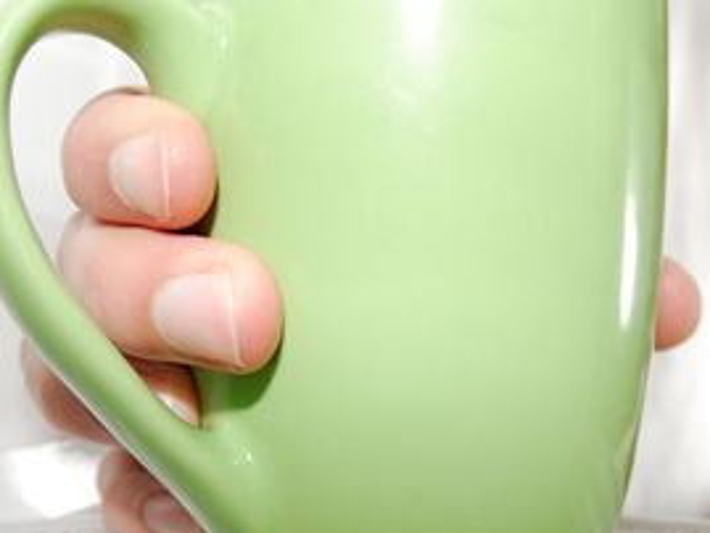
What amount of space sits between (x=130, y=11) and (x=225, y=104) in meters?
0.03

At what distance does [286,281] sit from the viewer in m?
0.22

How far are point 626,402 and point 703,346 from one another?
88 cm

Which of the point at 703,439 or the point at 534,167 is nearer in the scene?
the point at 534,167

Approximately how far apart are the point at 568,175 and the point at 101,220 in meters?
0.12

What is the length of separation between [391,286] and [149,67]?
77 millimetres

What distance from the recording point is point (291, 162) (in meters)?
0.22

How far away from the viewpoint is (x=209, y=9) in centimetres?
24

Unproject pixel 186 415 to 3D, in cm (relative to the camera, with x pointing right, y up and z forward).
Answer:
(-4, -3, 24)

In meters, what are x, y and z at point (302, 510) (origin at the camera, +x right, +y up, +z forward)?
(-0.01, -0.05, 0.22)

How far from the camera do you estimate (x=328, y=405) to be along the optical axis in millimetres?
214

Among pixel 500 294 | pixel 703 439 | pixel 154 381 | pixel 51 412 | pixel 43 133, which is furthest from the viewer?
pixel 703 439

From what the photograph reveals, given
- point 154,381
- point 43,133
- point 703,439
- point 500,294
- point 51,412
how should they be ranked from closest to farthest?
1. point 500,294
2. point 154,381
3. point 51,412
4. point 43,133
5. point 703,439

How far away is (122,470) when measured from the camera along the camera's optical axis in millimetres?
351

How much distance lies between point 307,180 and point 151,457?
62 millimetres

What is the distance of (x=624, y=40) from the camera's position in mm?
224

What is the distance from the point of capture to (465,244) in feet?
0.68

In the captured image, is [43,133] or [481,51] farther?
[43,133]

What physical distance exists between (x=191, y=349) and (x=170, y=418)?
0.01 m

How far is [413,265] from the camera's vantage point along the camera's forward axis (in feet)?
0.68

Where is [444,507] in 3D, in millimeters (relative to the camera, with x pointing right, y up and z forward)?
(18, -48, 211)

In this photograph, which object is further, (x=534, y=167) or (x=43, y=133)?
(x=43, y=133)

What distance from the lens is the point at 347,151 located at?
21 centimetres
